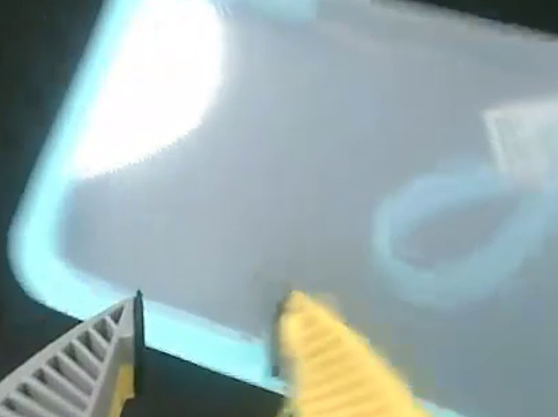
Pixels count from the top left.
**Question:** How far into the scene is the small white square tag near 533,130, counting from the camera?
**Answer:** Approximately 0.210 m.

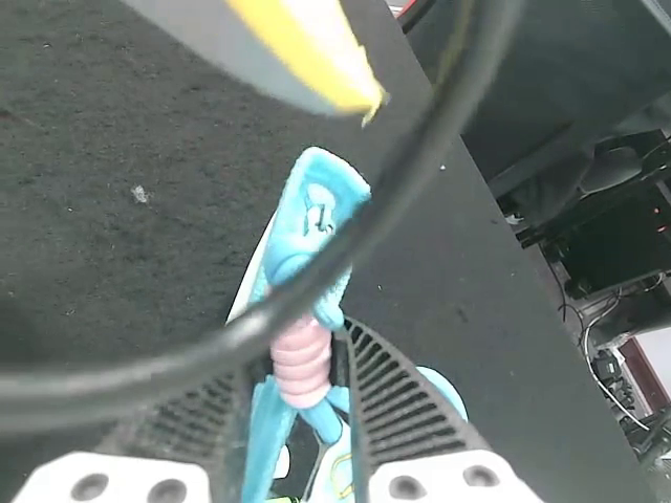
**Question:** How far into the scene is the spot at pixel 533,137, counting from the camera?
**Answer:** Approximately 0.729 m.

